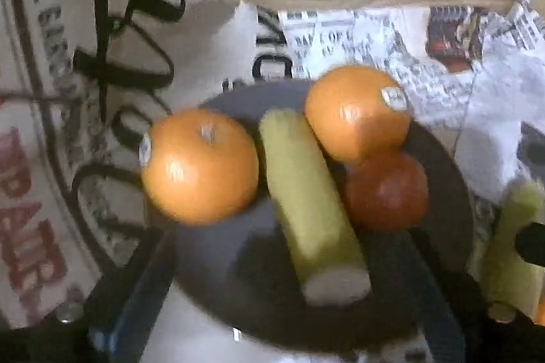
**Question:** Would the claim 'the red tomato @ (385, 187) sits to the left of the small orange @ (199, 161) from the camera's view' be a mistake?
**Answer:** Yes.

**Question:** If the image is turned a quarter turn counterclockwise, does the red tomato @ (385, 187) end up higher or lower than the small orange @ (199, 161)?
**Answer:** Higher.

